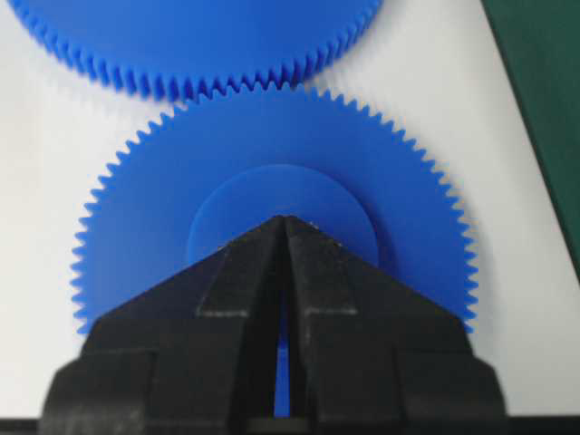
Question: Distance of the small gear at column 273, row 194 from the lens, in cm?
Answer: 16.6

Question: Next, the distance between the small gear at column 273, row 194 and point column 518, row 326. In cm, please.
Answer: 8.9

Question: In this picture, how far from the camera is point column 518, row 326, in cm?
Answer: 18.5

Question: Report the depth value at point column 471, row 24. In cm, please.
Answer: 20.6

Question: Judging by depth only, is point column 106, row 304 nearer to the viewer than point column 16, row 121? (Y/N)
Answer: Y

